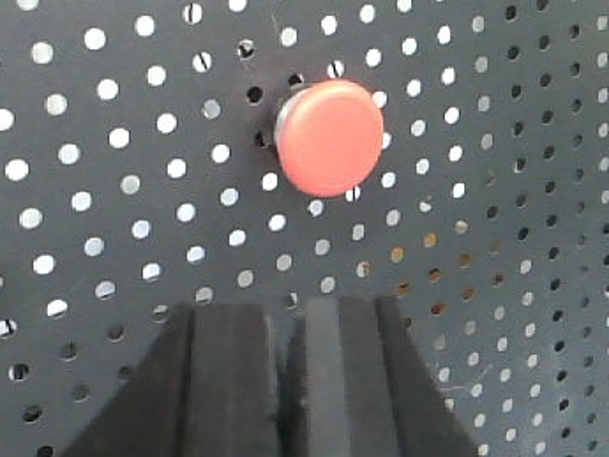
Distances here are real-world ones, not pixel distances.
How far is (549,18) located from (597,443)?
0.700ft

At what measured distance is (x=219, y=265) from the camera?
0.295 metres

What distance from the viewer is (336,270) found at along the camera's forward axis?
321 millimetres

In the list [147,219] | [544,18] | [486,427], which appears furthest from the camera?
[486,427]

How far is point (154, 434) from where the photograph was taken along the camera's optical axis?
0.269 ft

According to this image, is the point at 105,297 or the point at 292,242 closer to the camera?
the point at 105,297

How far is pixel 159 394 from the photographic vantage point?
0.088 metres

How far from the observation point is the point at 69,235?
0.863 feet

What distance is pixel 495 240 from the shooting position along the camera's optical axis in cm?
35.6

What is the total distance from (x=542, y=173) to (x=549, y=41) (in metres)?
0.055

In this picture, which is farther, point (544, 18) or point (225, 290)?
point (544, 18)

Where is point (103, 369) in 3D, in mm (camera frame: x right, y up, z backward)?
(-65, -45, -286)

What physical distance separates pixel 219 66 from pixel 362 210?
0.083 meters

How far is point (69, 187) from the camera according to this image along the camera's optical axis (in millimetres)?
257

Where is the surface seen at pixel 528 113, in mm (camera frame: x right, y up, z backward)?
(89, 45, -343)

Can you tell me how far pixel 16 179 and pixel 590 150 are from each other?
0.774 ft

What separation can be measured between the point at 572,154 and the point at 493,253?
5.3 cm

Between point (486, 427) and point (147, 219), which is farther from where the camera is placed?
point (486, 427)

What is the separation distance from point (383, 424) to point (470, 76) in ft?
0.829

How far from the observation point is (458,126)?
327mm

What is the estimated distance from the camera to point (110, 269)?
275mm

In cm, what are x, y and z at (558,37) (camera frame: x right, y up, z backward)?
(10.0, 7.5, -33.8)

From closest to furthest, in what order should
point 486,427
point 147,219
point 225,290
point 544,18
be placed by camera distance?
point 147,219 → point 225,290 → point 544,18 → point 486,427
